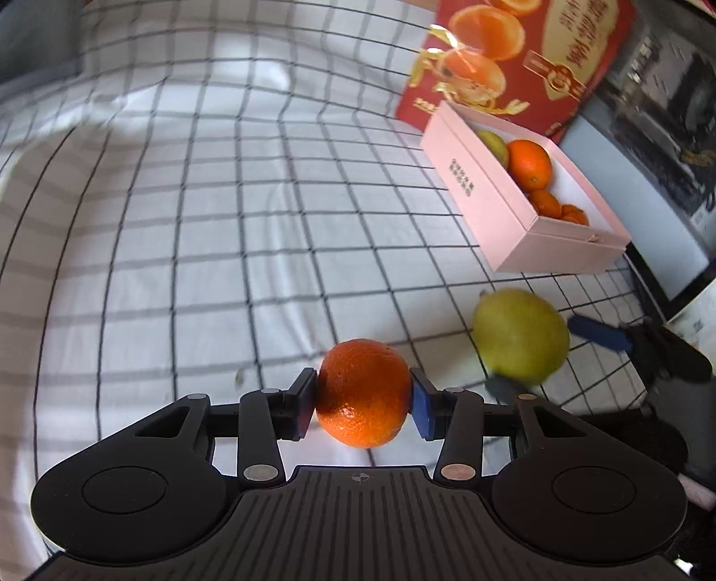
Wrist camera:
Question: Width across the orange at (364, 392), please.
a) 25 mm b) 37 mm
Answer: b) 37 mm

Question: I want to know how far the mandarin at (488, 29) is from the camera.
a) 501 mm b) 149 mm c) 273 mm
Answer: c) 273 mm

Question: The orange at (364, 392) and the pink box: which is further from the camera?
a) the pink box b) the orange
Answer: a) the pink box

